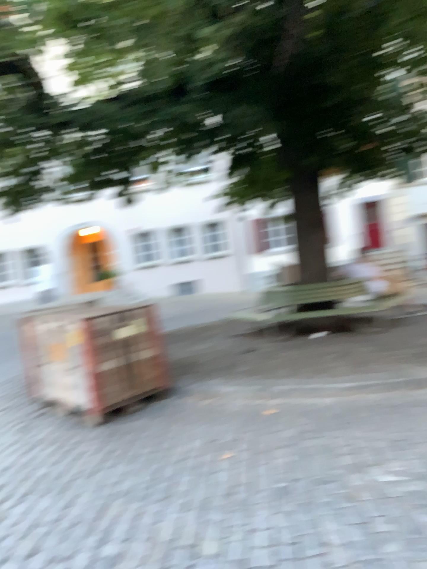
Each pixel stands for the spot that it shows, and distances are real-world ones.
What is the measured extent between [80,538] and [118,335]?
2107mm

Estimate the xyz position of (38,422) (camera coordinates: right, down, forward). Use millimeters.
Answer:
(-1604, 1323, 4395)

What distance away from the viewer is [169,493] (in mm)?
2766

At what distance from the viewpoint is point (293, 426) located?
3520 mm

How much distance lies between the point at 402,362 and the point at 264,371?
53.0 inches

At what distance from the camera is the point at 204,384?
4797 mm

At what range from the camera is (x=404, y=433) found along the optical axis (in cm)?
316

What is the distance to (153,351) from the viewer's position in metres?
4.43

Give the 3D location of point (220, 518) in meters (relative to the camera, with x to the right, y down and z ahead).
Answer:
(0.04, 1.22, 2.43)

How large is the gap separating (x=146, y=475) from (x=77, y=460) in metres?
0.68

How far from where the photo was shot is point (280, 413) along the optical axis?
12.5ft

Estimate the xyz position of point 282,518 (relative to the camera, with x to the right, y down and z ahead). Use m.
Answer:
(0.35, 1.18, 2.37)

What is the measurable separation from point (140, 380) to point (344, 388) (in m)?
1.82

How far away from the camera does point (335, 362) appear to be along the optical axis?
4.93 m

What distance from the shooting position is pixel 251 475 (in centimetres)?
286

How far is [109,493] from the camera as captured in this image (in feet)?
9.37

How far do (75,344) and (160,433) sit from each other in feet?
3.73
